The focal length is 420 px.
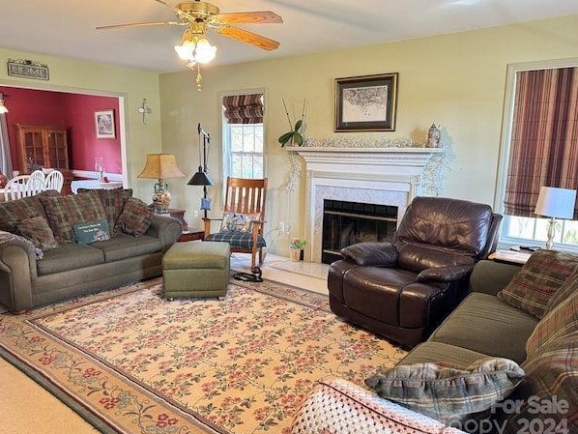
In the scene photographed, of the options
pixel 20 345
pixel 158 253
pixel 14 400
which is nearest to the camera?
pixel 14 400

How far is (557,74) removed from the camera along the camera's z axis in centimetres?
356

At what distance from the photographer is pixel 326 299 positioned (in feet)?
13.0

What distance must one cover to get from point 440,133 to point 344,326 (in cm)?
210

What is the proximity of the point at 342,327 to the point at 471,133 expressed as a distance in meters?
2.19

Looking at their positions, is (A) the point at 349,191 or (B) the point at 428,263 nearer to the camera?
(B) the point at 428,263

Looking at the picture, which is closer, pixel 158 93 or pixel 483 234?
pixel 483 234

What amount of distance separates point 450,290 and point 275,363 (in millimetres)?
1316

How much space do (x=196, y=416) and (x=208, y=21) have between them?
2.43 metres

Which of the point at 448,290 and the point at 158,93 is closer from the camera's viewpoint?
the point at 448,290

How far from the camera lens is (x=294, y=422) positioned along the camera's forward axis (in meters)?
1.37

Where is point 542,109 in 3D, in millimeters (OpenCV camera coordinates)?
(2148, -908, 3641)

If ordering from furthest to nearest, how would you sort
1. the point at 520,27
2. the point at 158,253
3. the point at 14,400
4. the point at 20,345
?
1. the point at 158,253
2. the point at 520,27
3. the point at 20,345
4. the point at 14,400

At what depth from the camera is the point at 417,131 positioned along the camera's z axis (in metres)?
4.32

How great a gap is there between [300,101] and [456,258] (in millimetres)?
2722

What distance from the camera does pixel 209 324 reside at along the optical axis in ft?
11.1

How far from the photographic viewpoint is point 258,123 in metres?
5.55

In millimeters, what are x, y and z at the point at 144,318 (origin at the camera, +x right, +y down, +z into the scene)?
(-1187, 833, 3457)

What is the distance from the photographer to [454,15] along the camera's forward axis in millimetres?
3464

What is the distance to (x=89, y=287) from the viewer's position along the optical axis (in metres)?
3.91

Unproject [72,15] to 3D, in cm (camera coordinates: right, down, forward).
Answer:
(-180, -167, 350)

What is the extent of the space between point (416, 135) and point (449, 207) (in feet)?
3.54

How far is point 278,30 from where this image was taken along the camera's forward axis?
3.90 m
